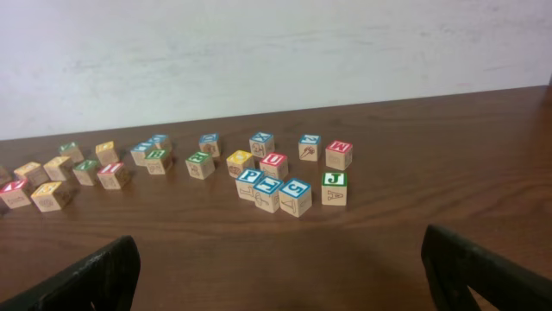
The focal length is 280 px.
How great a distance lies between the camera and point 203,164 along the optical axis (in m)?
0.422

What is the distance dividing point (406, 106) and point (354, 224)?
357 millimetres

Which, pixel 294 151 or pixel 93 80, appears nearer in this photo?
pixel 294 151

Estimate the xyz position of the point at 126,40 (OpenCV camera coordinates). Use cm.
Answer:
(-28.9, -22.4, 54.7)

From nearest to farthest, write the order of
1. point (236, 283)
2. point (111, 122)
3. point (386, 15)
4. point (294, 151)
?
point (236, 283) → point (294, 151) → point (386, 15) → point (111, 122)

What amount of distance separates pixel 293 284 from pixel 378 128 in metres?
0.341

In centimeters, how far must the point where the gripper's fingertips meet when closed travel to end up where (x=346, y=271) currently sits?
20.6

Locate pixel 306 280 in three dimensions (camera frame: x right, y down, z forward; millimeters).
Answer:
(32, 121, 267)

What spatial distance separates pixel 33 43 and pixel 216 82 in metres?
0.366

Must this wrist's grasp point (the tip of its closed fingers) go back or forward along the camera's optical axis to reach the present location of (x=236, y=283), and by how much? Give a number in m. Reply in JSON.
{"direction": "forward", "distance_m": 0.178}

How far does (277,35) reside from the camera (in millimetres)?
541

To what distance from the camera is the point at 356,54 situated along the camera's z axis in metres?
0.558

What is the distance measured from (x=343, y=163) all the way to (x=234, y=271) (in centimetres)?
21.2

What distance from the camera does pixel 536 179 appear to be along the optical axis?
1.144 feet

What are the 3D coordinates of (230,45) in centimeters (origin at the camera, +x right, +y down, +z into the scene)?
(-8.4, -21.4, 55.1)

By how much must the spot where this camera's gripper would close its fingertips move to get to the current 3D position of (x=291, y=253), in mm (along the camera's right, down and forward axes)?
(19, 70, 201)

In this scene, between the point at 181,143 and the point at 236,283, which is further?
the point at 181,143

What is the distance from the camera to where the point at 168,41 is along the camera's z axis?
0.549 m

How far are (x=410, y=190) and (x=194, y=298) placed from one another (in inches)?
11.11

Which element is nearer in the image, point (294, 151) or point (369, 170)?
point (369, 170)

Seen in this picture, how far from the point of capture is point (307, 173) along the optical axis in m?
0.413

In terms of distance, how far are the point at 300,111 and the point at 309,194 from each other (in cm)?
30.1

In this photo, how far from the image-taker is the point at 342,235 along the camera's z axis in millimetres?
308

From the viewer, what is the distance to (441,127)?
0.485 meters

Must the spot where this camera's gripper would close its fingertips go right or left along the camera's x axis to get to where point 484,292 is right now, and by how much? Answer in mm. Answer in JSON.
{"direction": "right", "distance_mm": 52}

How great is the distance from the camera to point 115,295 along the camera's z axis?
81mm

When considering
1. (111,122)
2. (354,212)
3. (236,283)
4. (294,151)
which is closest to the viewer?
(236,283)
